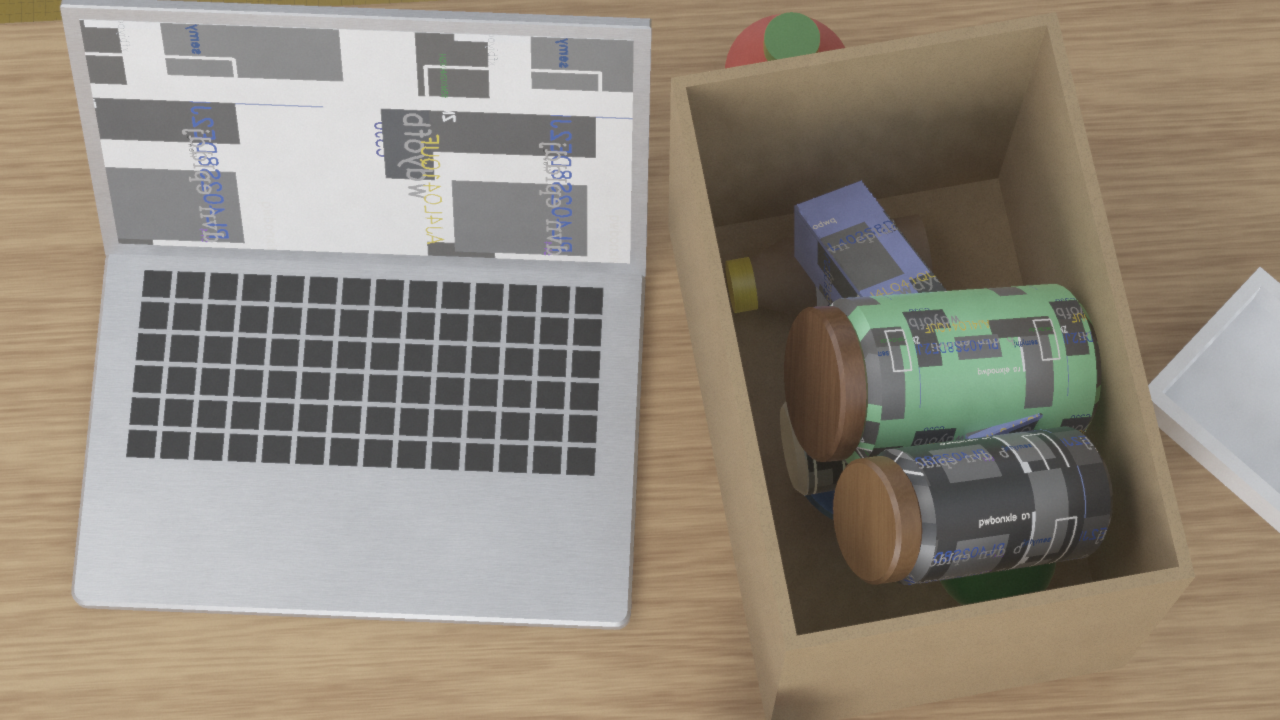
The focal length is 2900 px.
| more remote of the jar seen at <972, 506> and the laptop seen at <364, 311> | the laptop |
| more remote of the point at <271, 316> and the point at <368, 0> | the point at <368, 0> |
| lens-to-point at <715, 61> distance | 1.71 m |
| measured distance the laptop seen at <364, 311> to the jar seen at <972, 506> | 0.41 m |
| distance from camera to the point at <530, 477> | 1.62 m |
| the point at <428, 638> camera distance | 1.61 m |
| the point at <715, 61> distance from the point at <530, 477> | 0.28 m |
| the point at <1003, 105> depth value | 1.57 m |
